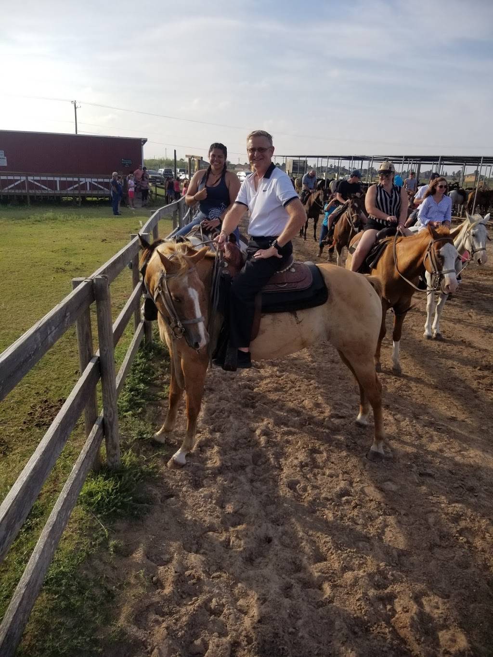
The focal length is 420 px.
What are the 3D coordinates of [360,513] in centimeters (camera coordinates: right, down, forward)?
(91, 149, 340)

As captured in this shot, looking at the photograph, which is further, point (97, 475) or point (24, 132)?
point (24, 132)

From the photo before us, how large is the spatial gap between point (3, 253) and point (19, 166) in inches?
774

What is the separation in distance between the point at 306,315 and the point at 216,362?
3.04ft

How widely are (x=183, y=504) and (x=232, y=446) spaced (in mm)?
872

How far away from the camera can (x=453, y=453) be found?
4.26 m

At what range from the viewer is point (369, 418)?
189 inches

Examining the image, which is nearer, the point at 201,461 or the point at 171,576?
the point at 171,576

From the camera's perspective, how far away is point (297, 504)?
136 inches

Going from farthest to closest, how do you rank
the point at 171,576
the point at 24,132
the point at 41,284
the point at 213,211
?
the point at 24,132, the point at 41,284, the point at 213,211, the point at 171,576

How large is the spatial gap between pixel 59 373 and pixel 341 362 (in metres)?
3.87

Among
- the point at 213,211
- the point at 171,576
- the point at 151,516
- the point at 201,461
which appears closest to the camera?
the point at 171,576

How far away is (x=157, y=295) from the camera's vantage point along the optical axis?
3.35m

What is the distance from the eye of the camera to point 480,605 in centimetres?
268

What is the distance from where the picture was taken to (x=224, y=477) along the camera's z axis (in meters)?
3.70

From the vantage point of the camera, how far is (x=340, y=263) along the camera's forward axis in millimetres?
10812

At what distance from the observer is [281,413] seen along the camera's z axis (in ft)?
15.7

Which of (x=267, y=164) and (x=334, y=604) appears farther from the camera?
(x=267, y=164)

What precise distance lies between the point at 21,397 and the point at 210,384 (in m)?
2.15

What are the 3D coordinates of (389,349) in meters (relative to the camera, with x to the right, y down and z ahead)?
(2.32, 0.34, 6.88)

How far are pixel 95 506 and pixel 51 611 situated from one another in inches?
32.9

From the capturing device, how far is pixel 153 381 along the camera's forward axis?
529cm

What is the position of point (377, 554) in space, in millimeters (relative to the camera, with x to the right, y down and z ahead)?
(931, 1602, 3008)
